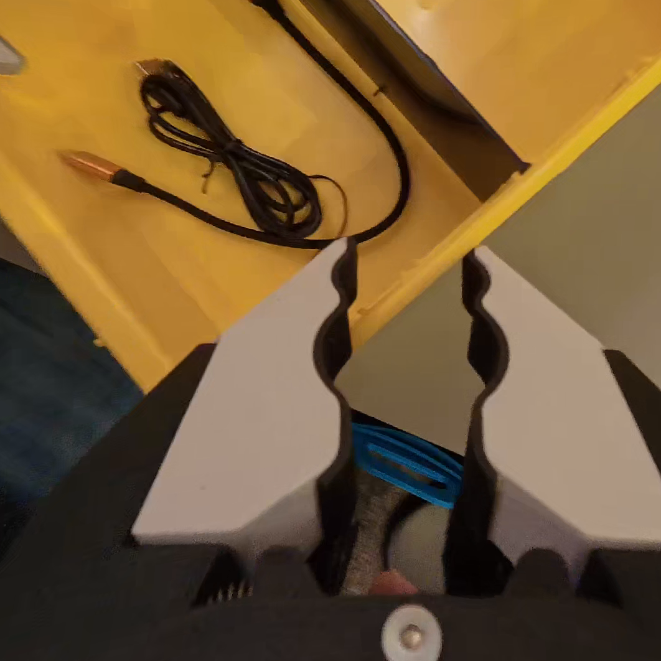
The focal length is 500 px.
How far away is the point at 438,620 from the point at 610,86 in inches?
9.30

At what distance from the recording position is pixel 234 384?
0.089m

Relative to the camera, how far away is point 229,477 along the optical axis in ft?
0.244

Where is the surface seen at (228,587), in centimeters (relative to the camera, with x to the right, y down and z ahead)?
(-1.1, 3.2, 6.8)

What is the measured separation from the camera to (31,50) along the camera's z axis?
9.19 inches

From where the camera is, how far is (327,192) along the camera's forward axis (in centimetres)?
23.4

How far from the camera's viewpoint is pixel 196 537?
68 mm

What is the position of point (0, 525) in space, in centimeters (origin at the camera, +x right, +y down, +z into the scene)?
(-16.3, 9.7, 29.9)

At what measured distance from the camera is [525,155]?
21.1 cm

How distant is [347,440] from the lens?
77mm

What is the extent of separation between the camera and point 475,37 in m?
0.216

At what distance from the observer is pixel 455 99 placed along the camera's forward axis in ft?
0.487

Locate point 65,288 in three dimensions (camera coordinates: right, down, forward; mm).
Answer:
(-91, -17, 198)
